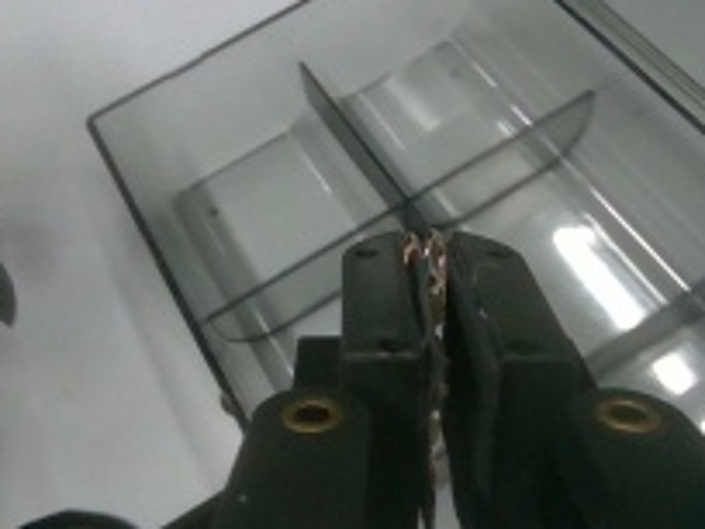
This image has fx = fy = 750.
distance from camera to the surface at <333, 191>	22.5 centimetres
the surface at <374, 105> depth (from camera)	23.7 centimetres
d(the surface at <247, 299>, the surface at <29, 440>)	7.7 centimetres
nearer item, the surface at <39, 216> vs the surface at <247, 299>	the surface at <247, 299>
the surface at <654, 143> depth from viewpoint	19.3 centimetres
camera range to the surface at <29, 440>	20.5 centimetres
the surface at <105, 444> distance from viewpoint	20.2 centimetres
